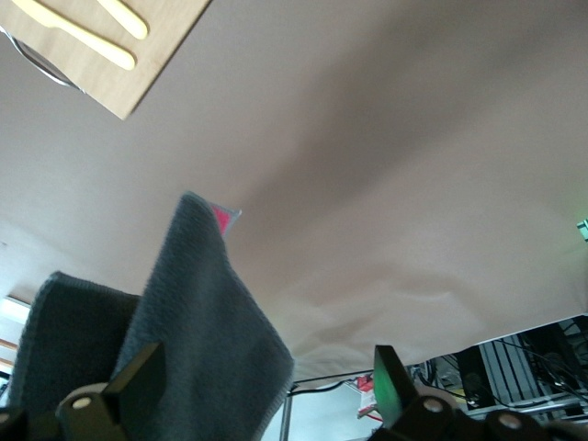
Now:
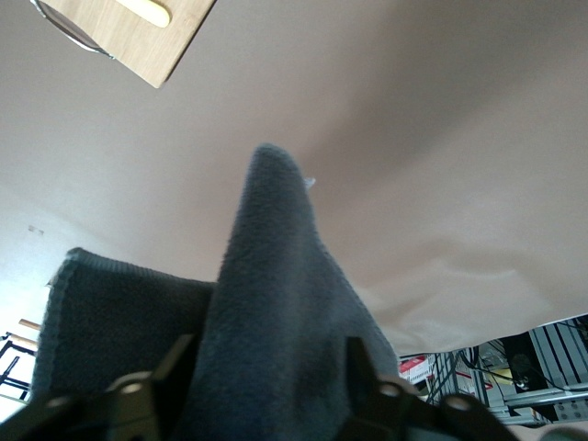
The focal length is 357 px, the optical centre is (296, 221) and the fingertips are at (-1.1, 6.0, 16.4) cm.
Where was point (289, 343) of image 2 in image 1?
[189, 346]
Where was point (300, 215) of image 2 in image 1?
[211, 250]
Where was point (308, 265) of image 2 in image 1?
[217, 288]
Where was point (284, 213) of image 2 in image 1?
[195, 249]
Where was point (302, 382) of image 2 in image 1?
[202, 376]
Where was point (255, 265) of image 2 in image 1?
[168, 289]
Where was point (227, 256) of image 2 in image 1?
[149, 281]
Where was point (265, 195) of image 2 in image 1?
[181, 235]
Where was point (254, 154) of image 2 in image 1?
[180, 200]
